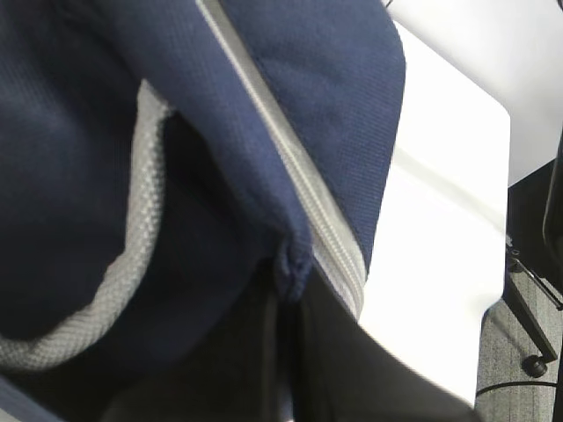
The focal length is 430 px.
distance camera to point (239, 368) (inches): 2.6
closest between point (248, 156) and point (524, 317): point (248, 156)
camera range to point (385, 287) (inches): 15.2
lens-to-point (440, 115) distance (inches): 24.1
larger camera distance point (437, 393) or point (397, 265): point (397, 265)
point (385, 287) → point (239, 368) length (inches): 13.3
